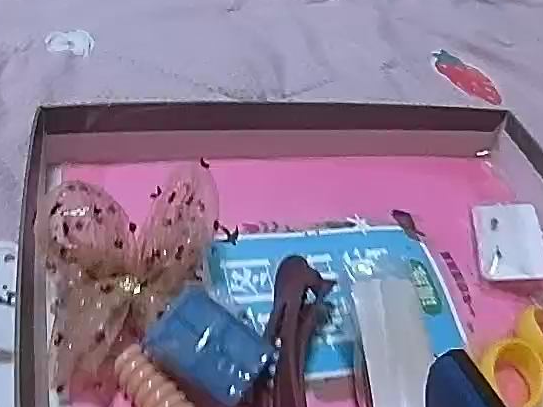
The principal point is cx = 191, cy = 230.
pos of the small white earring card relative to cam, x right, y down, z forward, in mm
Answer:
(176, 24, 312)
